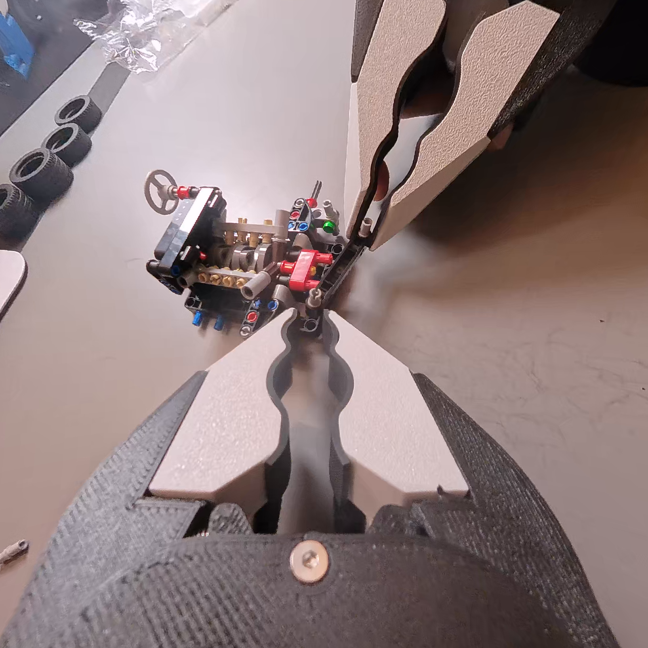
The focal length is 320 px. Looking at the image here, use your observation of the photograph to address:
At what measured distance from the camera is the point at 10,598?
14.2 centimetres

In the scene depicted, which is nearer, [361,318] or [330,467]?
[330,467]

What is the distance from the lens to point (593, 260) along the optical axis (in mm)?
160

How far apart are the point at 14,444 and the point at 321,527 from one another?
19.3 cm

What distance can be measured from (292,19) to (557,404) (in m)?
0.403

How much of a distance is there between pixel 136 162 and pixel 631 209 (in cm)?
34.6

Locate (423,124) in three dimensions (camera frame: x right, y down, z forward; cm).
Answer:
(6.6, -13.2, 22.7)

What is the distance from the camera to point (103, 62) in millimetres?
388

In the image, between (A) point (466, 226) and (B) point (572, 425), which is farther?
(A) point (466, 226)

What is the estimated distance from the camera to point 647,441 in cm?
12.4

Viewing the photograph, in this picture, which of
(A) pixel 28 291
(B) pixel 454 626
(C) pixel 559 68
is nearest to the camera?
(B) pixel 454 626

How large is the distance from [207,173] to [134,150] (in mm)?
97

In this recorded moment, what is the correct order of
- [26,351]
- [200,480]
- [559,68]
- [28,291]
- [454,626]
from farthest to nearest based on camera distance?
[28,291], [26,351], [559,68], [200,480], [454,626]

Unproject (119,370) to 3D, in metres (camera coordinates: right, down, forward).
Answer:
(-0.127, 0.030, 0.189)

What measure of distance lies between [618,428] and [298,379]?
0.134 meters

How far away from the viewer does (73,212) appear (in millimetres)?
272

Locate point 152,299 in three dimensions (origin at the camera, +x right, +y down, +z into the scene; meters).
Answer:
(-0.115, -0.015, 0.210)

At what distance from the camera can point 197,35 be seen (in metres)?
0.362

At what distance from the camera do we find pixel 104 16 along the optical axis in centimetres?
41.8

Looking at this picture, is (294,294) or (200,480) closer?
(200,480)

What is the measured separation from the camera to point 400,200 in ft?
0.491

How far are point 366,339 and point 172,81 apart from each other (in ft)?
1.218

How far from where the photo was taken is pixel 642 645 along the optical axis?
0.100m
